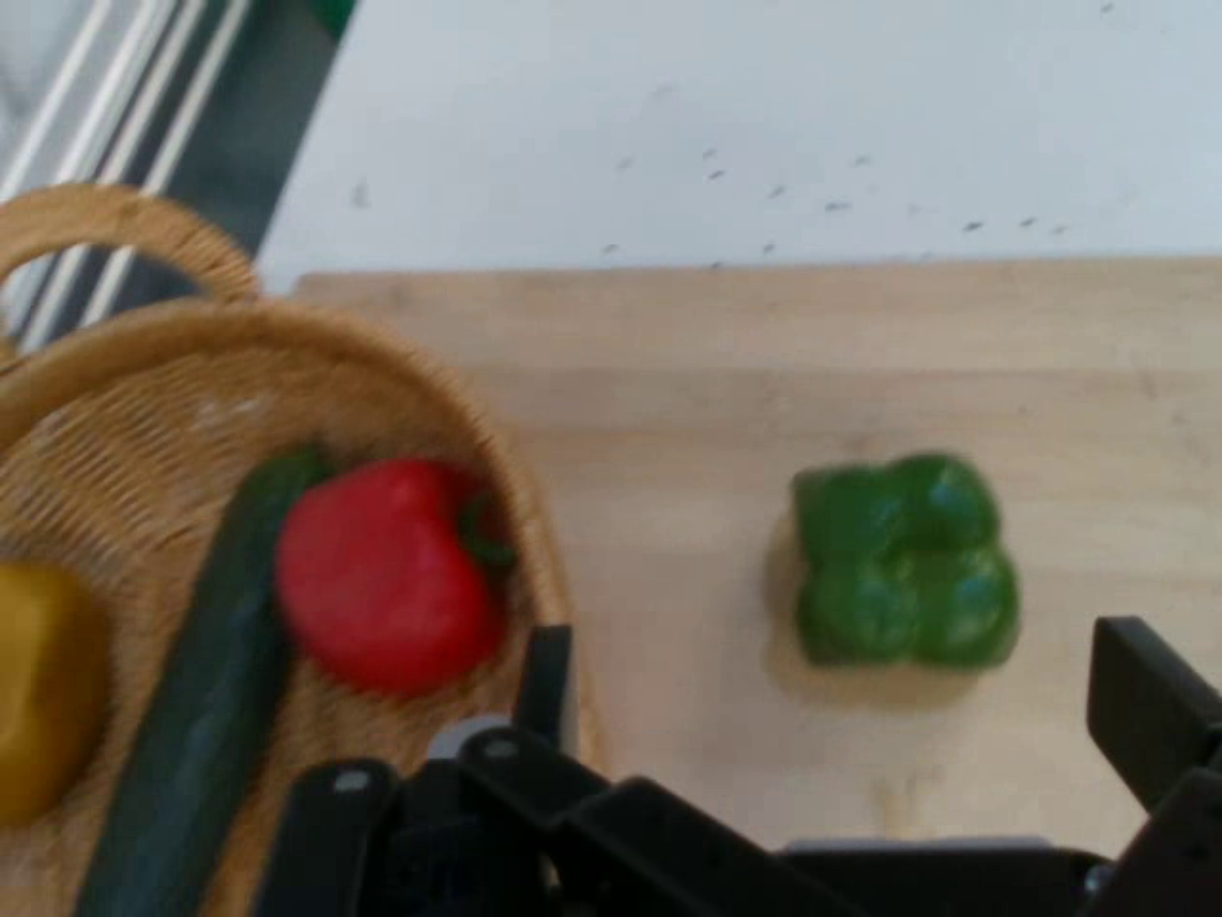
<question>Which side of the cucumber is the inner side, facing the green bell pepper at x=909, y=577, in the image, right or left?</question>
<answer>right</answer>
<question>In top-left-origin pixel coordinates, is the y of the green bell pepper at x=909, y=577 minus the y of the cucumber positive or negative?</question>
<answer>negative</answer>
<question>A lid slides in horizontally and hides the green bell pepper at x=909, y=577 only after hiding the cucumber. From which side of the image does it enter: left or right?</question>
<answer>left</answer>
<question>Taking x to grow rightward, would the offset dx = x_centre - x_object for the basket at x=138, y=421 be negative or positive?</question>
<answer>positive</answer>
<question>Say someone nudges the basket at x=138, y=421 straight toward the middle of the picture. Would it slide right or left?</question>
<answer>right</answer>
